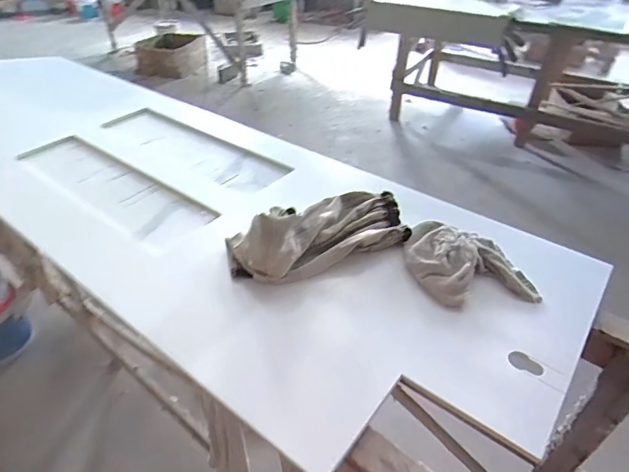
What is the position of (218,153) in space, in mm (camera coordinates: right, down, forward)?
(-275, -235, 1246)

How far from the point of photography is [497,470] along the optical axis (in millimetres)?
1274

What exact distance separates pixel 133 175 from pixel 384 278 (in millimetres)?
762

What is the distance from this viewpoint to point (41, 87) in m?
1.59

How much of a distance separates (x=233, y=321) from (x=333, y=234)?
0.925 feet

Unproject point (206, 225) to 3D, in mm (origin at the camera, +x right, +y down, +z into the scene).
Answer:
(-251, -25, 1017)

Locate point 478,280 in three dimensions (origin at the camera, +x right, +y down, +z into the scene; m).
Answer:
(0.326, 0.089, 0.868)

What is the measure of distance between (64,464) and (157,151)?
3.446 ft

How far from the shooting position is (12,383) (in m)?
1.67

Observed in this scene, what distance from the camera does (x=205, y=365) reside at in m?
0.71

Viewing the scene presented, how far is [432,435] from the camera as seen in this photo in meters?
1.38

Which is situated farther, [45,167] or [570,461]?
[45,167]

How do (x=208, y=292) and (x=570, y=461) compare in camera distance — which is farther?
(x=570, y=461)

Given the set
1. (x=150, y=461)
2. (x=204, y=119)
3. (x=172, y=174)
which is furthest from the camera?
(x=204, y=119)

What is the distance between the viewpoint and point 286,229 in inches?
32.06

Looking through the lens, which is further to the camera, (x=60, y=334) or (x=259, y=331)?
(x=60, y=334)

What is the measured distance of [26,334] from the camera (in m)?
1.81

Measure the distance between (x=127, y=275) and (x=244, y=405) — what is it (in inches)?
14.43

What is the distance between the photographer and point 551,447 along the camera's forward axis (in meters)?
1.06

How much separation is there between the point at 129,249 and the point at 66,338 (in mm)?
1134

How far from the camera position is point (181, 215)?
1.05 metres

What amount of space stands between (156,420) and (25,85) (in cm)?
128.6

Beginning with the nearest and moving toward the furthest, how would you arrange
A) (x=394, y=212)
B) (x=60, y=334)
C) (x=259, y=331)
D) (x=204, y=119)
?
1. (x=259, y=331)
2. (x=394, y=212)
3. (x=204, y=119)
4. (x=60, y=334)
